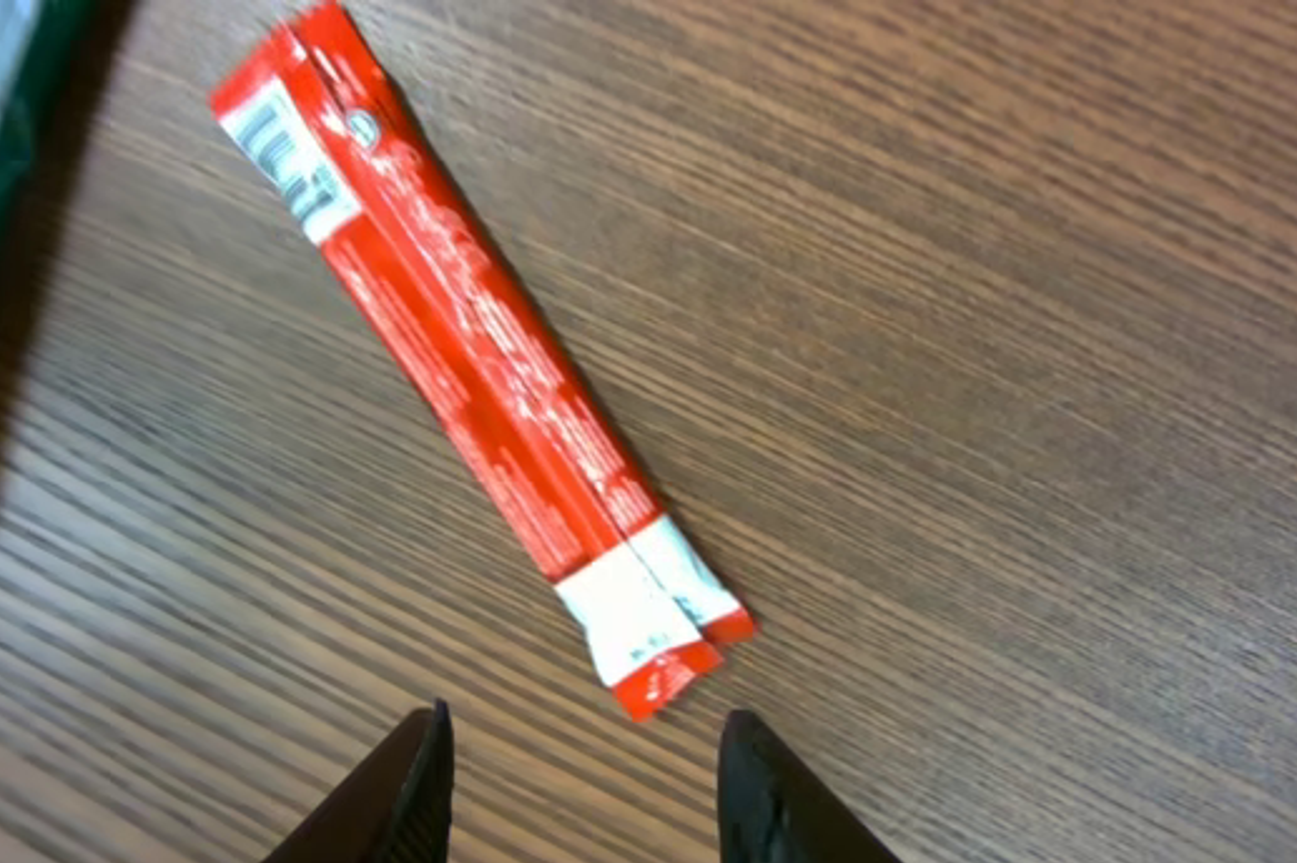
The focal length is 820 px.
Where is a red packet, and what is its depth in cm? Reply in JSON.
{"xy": [309, 111], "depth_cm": 16.1}
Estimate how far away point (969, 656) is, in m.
0.164
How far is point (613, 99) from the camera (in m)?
0.157
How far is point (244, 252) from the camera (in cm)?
17.4
